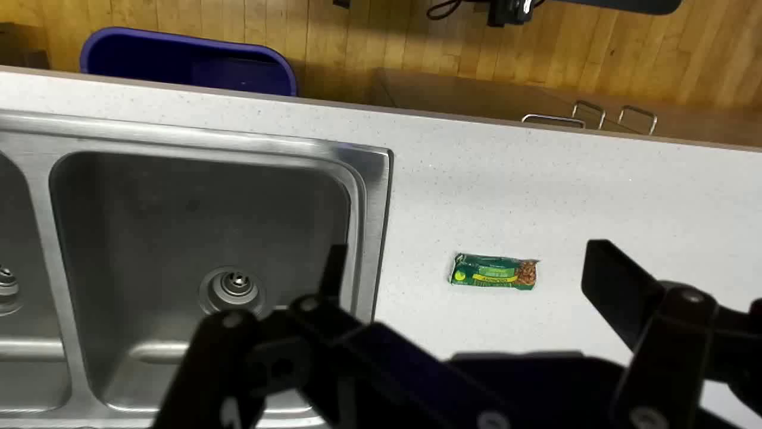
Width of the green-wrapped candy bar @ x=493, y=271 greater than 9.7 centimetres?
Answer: no
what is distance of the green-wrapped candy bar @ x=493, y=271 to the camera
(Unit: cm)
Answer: 60.3 centimetres
